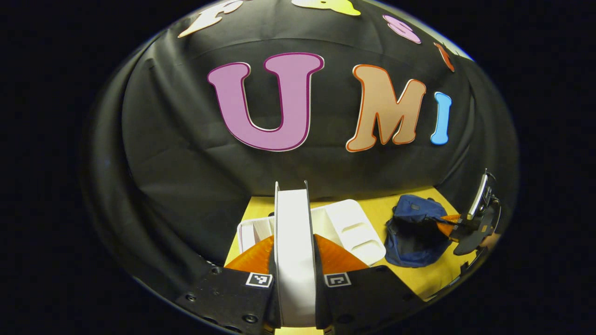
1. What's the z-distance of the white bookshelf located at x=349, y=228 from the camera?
35.1 centimetres
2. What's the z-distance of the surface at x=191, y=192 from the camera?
45.6 centimetres
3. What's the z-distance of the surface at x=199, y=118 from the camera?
36.4 centimetres
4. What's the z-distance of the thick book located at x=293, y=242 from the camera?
11.3 centimetres
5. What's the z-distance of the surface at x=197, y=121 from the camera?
36.8 centimetres
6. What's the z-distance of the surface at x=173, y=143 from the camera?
36.3 centimetres
